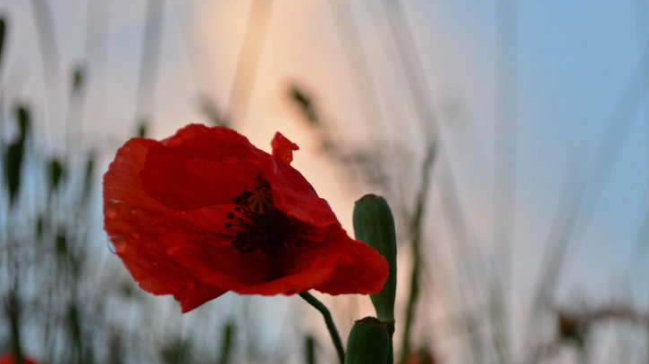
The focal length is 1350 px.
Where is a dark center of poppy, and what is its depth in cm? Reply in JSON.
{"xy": [262, 224], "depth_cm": 24.1}
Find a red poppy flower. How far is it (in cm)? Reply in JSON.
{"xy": [228, 220], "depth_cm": 24.2}
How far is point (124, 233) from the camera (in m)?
0.226
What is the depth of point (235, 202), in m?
0.242
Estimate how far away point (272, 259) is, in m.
0.242
